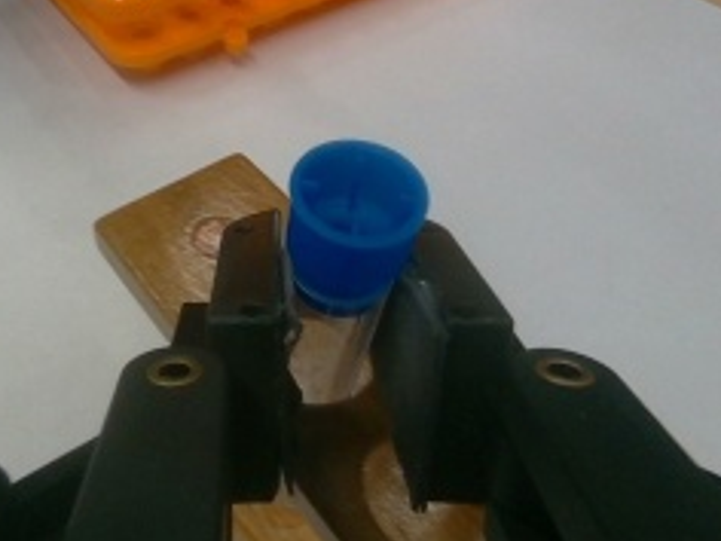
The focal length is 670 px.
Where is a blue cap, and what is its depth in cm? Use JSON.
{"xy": [358, 187], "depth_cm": 8.1}
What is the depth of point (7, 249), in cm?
23.2
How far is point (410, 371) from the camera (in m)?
0.080
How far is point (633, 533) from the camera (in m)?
0.049
